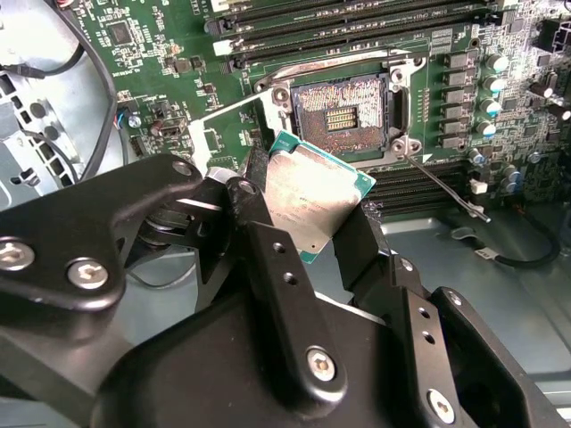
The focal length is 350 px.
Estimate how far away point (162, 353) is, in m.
0.060
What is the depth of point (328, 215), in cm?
14.8
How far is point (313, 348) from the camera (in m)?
0.066
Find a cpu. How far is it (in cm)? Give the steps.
Location: (316, 191)
Endpoints: (268, 162), (342, 222)
Size in pixels = √((342 − 268)² + (222 − 162)²) = 95 px
Actual size ≈ 4.1 cm
Depth = focal length × actual size / size in pixels = 350 × 4.1 / 95 = 15.1 cm
